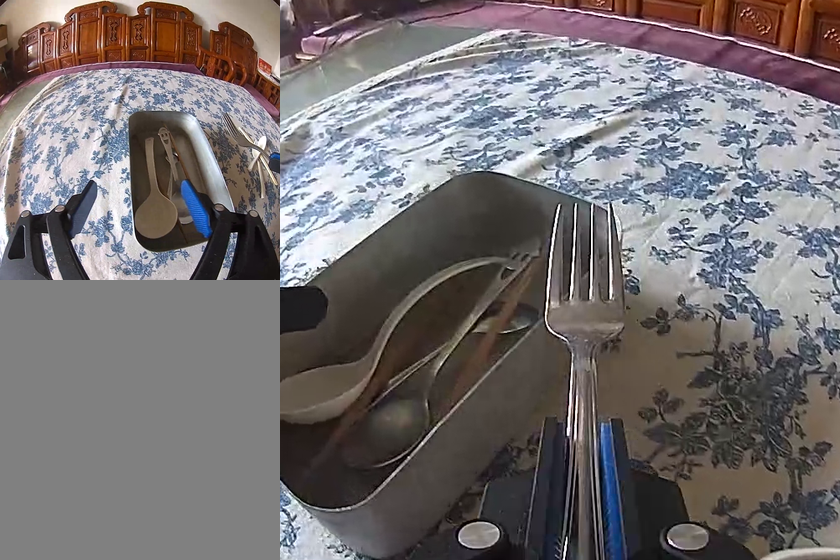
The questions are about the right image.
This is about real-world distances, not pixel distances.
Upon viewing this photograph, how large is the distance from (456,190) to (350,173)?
0.19 meters

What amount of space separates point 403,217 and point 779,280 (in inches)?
9.22

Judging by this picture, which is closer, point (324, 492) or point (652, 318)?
point (324, 492)

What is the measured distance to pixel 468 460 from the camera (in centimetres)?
20.6

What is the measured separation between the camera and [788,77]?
897 millimetres

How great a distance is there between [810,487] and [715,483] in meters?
0.05

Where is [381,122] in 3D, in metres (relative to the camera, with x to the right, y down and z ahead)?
(-0.199, -0.177, 0.534)

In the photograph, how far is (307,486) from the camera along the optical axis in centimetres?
20.4

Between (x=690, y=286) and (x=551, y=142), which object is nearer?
(x=690, y=286)

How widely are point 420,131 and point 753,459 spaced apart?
17.19 inches

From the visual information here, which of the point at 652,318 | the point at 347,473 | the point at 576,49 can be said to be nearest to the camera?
the point at 347,473

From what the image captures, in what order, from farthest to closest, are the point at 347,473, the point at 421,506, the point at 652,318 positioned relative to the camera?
the point at 652,318 > the point at 347,473 > the point at 421,506

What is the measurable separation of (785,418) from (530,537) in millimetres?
196

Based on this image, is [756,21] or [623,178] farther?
[756,21]

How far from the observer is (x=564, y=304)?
15.2 centimetres

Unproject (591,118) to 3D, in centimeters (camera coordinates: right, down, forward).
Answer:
(3.0, -16.0, 49.6)

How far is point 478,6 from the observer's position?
147.2 centimetres

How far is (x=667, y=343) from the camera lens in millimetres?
276

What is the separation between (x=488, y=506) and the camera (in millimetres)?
89

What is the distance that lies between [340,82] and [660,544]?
2.504ft

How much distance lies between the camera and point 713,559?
7.0cm

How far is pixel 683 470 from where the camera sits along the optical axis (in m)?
0.22

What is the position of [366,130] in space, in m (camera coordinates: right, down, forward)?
(-0.212, -0.164, 0.520)
